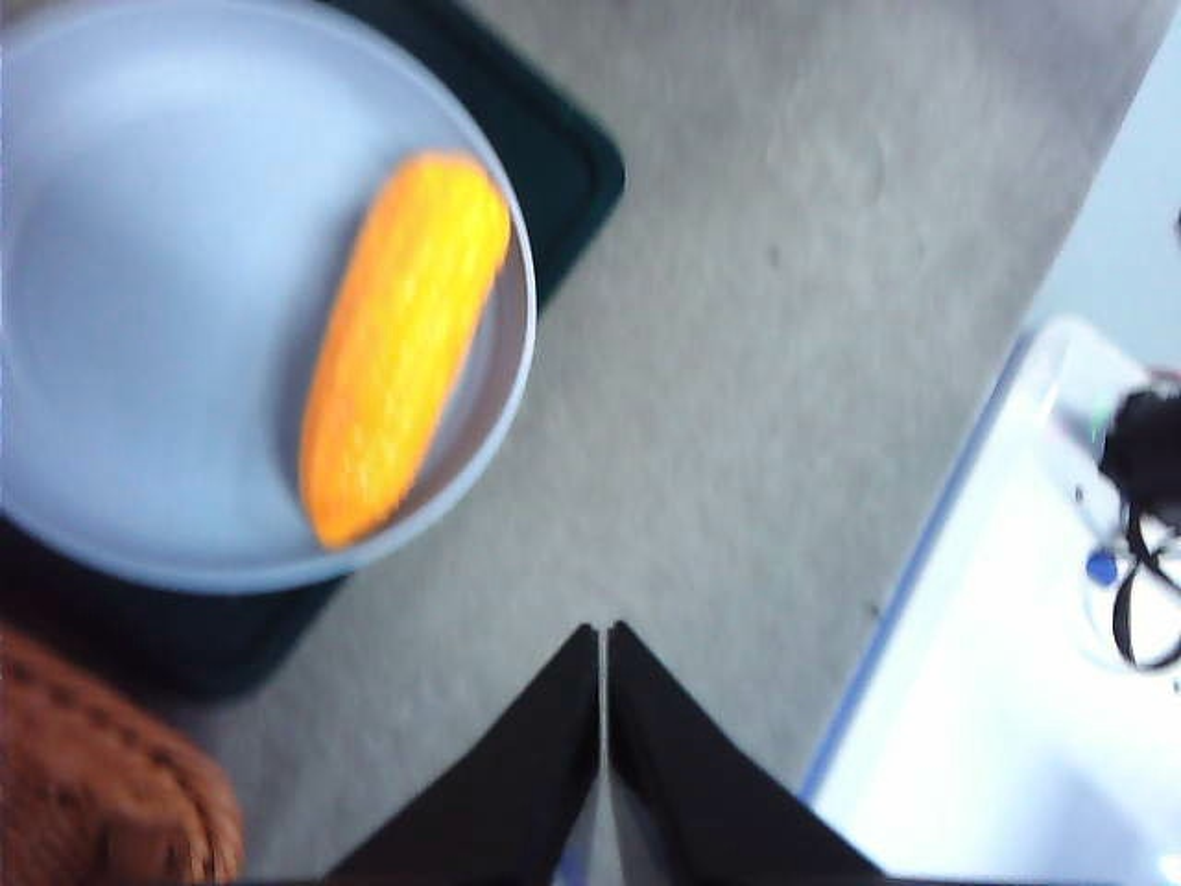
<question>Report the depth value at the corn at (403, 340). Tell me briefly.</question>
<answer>275 mm, roughly.</answer>
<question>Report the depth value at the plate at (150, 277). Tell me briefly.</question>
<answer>304 mm, roughly.</answer>
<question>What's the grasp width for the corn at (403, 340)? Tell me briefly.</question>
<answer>Roughly 48 mm.</answer>
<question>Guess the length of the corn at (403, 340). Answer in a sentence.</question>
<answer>It's about 145 mm long.</answer>
